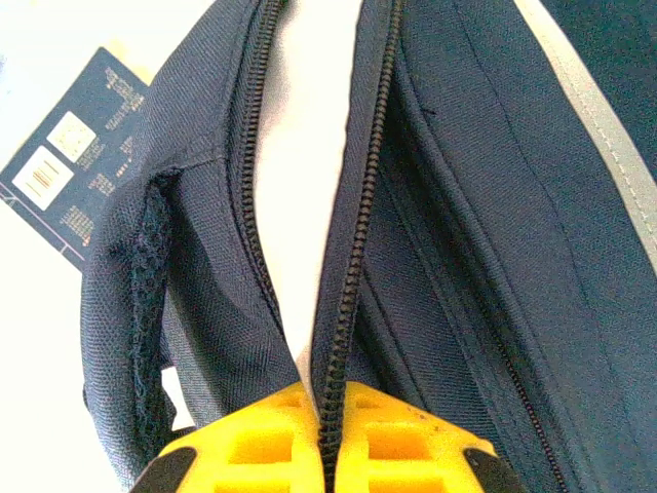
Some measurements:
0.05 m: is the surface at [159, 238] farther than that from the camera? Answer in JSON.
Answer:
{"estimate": true}
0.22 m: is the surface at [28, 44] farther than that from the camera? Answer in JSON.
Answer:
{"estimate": true}
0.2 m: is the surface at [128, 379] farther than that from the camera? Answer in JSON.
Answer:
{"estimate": false}
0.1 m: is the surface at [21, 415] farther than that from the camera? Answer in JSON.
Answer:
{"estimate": true}
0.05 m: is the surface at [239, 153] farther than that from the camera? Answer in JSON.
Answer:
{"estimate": true}
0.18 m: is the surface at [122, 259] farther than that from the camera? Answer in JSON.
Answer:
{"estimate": false}
